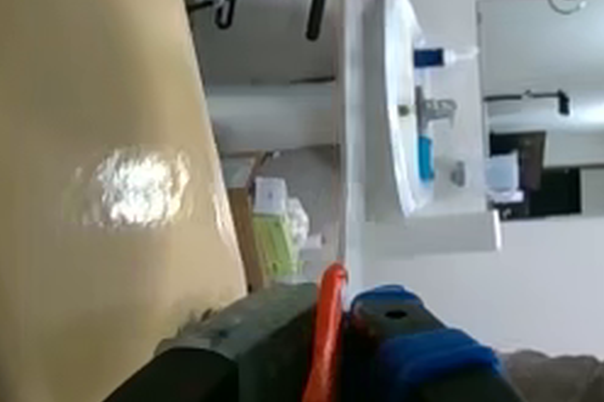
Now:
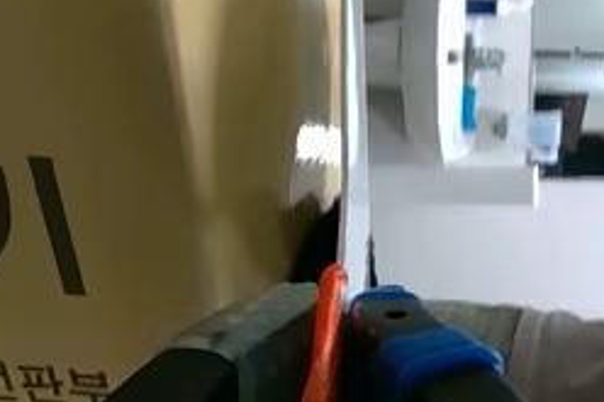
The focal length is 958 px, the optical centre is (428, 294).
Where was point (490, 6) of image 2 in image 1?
[436, 57]
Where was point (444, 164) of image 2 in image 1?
[404, 216]
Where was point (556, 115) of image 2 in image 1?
[512, 157]
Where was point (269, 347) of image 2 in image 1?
on the gripper
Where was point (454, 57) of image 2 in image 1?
[405, 110]
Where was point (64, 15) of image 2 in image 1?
out of view
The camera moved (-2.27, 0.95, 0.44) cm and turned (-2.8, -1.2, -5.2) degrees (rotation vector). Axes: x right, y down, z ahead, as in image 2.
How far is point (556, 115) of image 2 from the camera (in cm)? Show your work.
In image 1: (512, 157)
Lens distortion: small
Corrected for the turn = (512, 157) rotated by (2.8, 1.2, 5.2) degrees = (547, 118)
Parallax in x = 547 - 556 = -9 px, too small to triangulate
Estimated depth: about 248.2 cm
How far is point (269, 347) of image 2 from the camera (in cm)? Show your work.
In image 1: it moves with the camera, so can't triangulate
Estimated depth: about 10.4 cm
